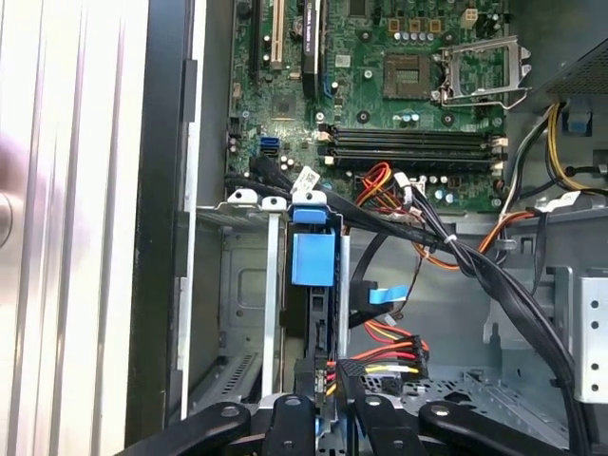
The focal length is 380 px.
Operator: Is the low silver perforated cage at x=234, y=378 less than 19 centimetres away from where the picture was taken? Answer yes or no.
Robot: No
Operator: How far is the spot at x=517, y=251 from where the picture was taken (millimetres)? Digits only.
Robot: 293
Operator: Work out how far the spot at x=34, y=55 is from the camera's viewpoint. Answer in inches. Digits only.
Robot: 14.5
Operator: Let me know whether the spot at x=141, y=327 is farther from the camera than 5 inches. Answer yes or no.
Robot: Yes
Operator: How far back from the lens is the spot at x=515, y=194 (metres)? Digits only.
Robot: 0.321
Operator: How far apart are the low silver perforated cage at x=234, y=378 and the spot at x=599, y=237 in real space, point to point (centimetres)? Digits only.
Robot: 24.8
